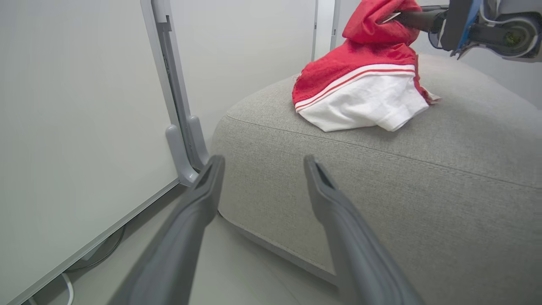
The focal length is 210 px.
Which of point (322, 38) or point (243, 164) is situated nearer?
point (243, 164)

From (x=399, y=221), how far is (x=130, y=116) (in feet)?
1.755

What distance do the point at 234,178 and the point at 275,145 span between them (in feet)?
0.353

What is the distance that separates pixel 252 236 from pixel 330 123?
287 millimetres

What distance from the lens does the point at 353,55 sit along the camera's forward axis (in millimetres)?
280

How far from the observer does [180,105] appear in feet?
1.886

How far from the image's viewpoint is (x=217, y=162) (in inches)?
3.84

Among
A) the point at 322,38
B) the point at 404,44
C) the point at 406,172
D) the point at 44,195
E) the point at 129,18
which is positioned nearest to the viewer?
the point at 406,172

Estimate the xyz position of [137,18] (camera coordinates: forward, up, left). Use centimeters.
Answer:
(42.0, 26.9, 28.2)

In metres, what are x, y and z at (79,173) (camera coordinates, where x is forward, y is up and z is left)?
(0.388, -0.051, 0.374)

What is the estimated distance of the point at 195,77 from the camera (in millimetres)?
594

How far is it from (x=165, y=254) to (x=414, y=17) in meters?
0.362

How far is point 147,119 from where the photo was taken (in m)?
0.494

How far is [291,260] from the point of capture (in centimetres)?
39.5

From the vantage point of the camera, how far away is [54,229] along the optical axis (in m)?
0.367

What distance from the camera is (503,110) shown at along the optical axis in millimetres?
267

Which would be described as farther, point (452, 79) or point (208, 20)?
point (208, 20)

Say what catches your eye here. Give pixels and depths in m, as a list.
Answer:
- clothing [363, 84]: 0.252 m
- seat [423, 181]: 0.218 m
